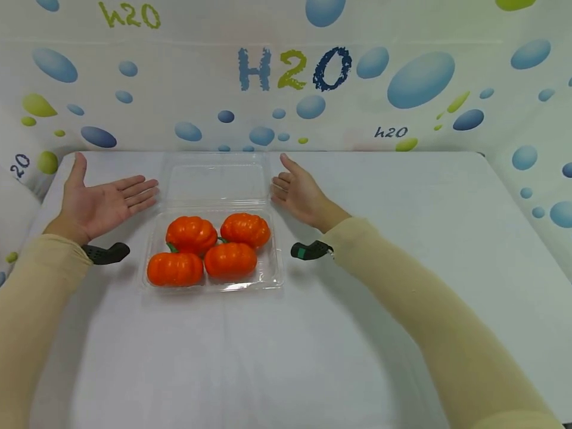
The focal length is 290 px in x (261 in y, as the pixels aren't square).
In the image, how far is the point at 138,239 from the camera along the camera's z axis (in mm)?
498

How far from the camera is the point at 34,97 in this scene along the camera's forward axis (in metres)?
0.517

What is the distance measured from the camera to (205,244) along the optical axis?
45.9 centimetres

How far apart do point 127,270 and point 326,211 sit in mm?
346

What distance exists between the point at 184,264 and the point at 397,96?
54.5 centimetres

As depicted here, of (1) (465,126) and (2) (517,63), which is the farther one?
(1) (465,126)

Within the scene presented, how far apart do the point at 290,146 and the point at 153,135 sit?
305 mm

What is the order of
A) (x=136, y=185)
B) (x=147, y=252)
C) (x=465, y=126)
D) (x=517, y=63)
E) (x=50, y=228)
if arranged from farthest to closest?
(x=465, y=126), (x=517, y=63), (x=136, y=185), (x=147, y=252), (x=50, y=228)

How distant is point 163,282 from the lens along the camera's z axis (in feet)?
1.316

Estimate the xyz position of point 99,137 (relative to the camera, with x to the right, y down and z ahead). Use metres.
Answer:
(-0.393, -0.179, 0.587)

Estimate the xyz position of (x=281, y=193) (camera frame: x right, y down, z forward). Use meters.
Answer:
(-0.010, -0.046, 0.550)

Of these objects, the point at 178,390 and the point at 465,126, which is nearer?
the point at 178,390

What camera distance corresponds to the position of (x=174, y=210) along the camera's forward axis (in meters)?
0.560

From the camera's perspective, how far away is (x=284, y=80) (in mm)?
511

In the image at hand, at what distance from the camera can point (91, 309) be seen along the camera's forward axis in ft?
1.433

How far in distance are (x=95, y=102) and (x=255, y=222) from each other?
39.0 centimetres

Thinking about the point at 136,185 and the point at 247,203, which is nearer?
the point at 136,185

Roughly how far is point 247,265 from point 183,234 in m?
0.116

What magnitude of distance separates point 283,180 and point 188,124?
0.794 feet

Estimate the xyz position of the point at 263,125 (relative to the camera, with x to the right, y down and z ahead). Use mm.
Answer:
(-49, -212, 610)

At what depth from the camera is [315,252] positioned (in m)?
0.423

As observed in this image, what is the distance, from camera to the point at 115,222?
0.449 m

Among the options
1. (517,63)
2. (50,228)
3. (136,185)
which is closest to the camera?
(50,228)
